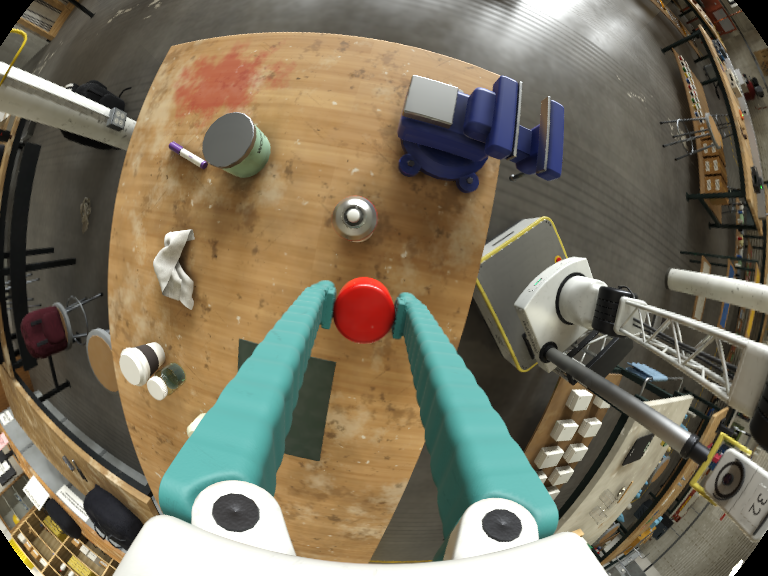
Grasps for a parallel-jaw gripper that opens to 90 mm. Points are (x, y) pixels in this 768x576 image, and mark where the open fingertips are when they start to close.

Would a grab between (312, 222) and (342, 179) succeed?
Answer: No

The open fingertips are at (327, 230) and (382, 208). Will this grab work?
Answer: Yes

